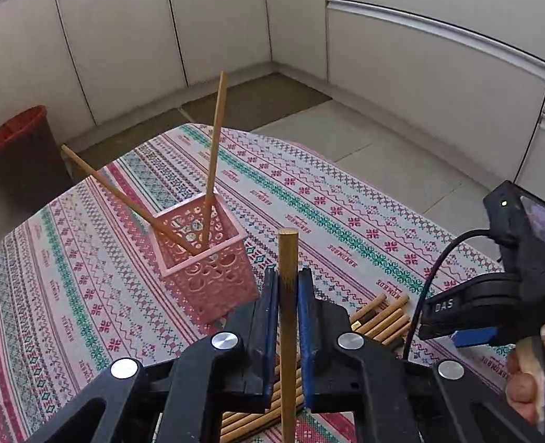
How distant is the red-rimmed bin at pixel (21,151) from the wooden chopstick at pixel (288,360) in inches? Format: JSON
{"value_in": 38.6}

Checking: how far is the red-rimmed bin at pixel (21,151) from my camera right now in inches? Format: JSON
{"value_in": 28.2}

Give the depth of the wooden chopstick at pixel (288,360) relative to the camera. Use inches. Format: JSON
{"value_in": 5.0}

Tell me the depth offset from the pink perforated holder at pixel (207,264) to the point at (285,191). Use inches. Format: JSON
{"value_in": 7.3}

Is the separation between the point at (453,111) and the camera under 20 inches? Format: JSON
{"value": false}

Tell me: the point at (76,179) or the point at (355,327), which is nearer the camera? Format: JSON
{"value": "point at (355,327)"}

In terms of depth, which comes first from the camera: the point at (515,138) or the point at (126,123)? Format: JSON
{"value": "point at (515,138)"}

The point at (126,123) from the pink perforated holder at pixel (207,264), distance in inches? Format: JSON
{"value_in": 44.1}

